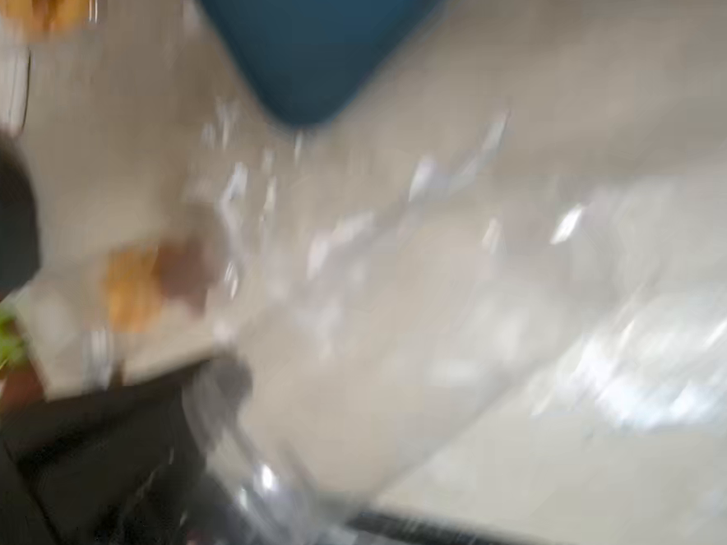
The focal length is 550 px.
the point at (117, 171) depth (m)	0.420
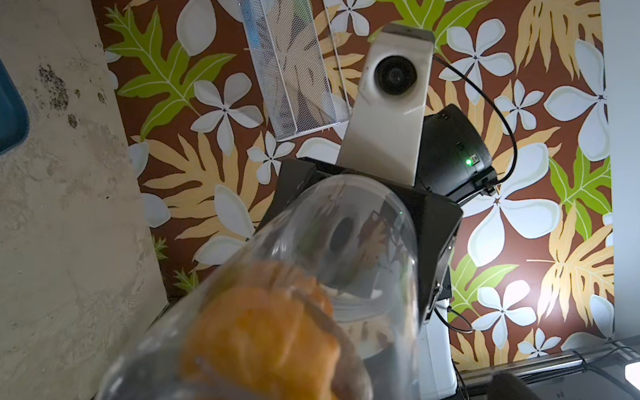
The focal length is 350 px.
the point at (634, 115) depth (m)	0.724
